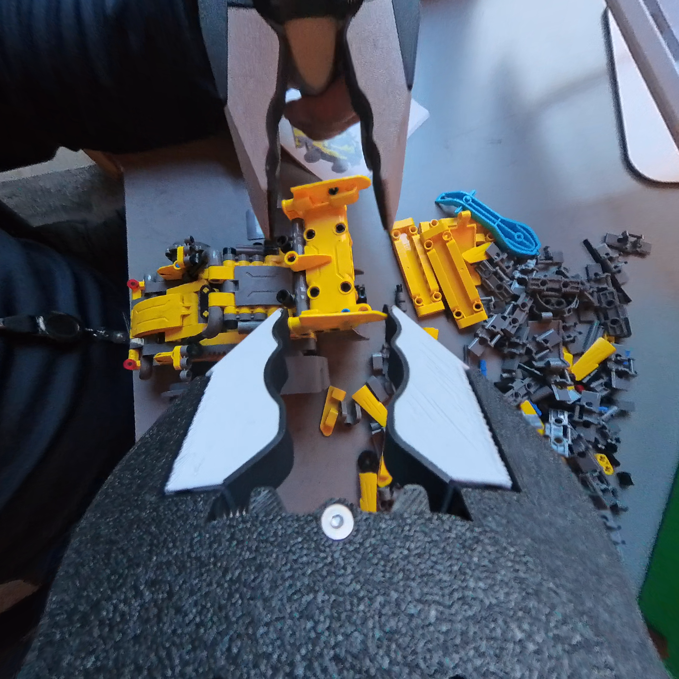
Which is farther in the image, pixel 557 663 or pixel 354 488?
pixel 354 488

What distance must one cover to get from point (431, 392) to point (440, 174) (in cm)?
26.4

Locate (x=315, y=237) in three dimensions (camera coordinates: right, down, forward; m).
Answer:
(-0.013, -0.054, 0.150)

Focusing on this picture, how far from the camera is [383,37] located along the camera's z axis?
13.7 centimetres

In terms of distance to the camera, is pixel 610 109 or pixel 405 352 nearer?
pixel 405 352

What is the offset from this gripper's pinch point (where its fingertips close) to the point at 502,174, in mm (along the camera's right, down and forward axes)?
(156, -143, 118)

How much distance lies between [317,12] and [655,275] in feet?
1.071

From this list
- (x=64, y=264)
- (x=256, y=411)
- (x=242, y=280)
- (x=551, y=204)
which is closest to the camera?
(x=256, y=411)

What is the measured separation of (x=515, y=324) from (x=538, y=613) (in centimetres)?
22.8

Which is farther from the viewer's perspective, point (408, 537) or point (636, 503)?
point (636, 503)

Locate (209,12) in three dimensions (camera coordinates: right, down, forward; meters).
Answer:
(-0.061, -0.154, 0.134)

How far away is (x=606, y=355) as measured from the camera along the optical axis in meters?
0.227

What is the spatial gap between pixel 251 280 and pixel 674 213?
14.86 inches

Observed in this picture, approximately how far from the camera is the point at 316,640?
3.9 centimetres

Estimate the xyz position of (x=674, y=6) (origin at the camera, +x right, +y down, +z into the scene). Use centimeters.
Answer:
(23.5, -23.4, 20.0)

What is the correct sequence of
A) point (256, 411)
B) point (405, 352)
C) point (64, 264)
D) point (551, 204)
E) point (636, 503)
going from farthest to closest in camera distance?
1. point (64, 264)
2. point (551, 204)
3. point (636, 503)
4. point (405, 352)
5. point (256, 411)

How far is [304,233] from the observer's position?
0.152m

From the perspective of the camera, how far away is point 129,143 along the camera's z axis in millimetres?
273

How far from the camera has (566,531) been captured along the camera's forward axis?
0.054 m

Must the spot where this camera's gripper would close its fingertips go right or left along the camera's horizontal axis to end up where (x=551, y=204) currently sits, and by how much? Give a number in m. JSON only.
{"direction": "right", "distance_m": 0.197}

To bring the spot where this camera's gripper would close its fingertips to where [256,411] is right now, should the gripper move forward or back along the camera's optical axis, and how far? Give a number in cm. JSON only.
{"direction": "back", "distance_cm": 7.4}

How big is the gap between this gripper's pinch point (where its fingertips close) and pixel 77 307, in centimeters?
27.9

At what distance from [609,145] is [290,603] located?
418 millimetres

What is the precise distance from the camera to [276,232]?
21.5 cm

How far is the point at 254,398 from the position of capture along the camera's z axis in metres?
0.083

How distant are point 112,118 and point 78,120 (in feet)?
0.100

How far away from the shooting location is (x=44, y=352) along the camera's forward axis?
0.237 m
